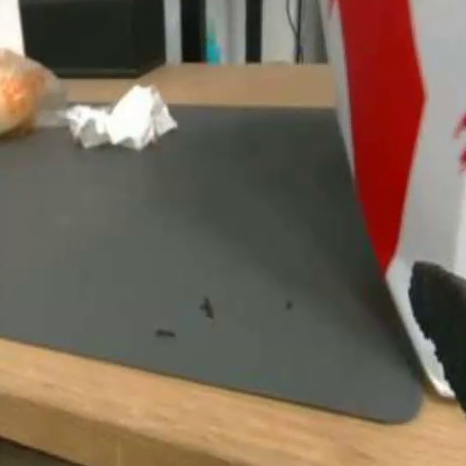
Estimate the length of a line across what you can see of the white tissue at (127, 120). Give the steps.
Physical size ≈ 9.8 cm
Endpoints: (74, 138), (167, 107)
Size in the image = √((167 − 74)² + (138 − 107)²) = 98 px
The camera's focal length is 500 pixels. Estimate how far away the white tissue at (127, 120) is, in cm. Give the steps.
Distance = focal length × physical size ÷ size in the image = 500 × 9.8 ÷ 98 = 50.0 cm
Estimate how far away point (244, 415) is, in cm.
21.7
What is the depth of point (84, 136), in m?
0.47
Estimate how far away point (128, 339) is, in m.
0.26
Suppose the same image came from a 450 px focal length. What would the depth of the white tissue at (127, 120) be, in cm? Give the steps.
Distance = focal length × physical size ÷ size in the image = 450 × 9.8 ÷ 98 = 45.0 cm
